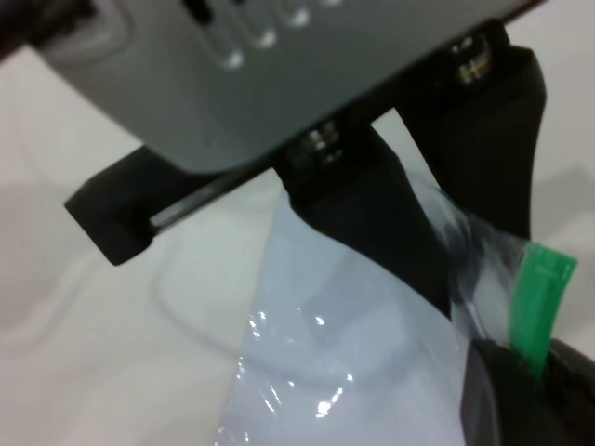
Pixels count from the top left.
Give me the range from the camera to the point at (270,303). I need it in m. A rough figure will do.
Roughly 0.31 m
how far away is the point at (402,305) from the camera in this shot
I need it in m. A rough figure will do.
Roughly 0.28 m
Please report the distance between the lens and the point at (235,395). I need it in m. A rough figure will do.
Roughly 0.30 m
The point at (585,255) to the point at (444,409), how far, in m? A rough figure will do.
Roughly 0.10 m
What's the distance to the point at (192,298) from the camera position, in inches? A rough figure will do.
Roughly 13 in
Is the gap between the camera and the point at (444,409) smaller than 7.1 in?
Nope
